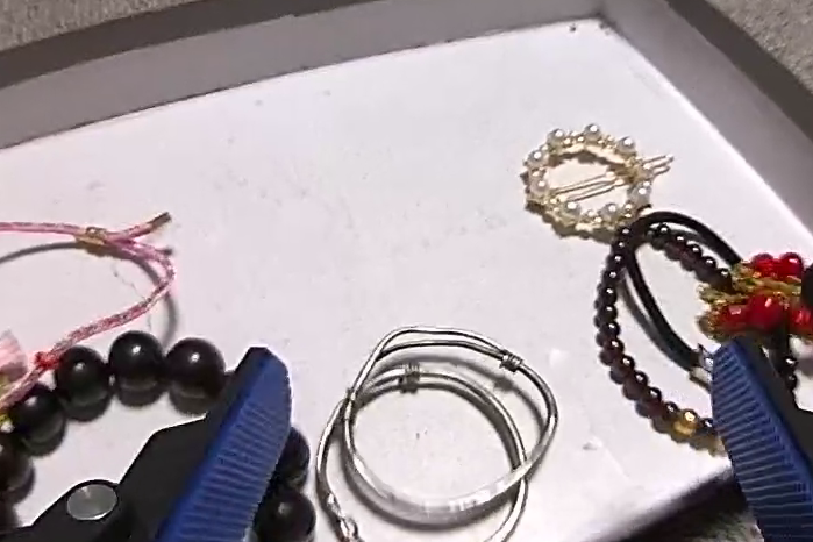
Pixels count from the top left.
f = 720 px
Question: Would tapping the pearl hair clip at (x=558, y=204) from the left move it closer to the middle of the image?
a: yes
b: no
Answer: b: no

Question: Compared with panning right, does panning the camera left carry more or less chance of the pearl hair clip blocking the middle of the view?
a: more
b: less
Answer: b: less

